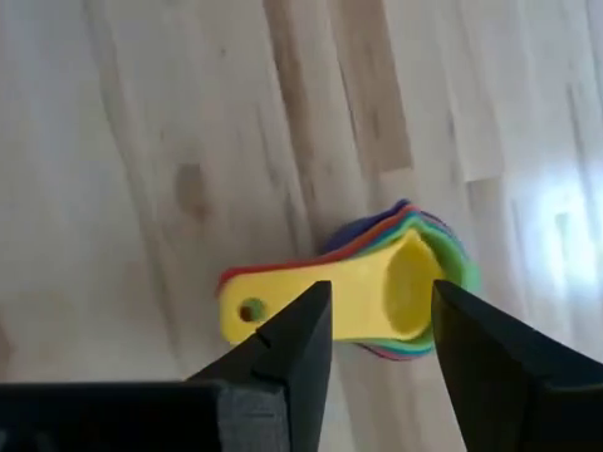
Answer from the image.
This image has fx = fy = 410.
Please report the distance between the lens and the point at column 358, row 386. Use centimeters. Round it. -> approximately 27 cm
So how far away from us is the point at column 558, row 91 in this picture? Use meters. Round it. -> approximately 0.34 m
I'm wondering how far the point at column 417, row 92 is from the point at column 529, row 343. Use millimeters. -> approximately 263 mm
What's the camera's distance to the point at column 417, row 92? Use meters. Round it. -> approximately 0.29 m
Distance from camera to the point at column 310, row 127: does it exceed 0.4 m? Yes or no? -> no
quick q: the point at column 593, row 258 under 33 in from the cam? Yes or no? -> yes
